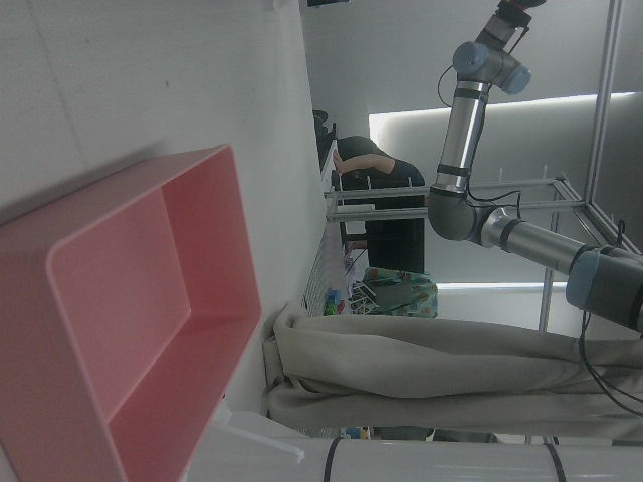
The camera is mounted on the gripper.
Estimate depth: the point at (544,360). around 93.3 cm
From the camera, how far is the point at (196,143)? around 68.6 cm
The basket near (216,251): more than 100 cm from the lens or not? no
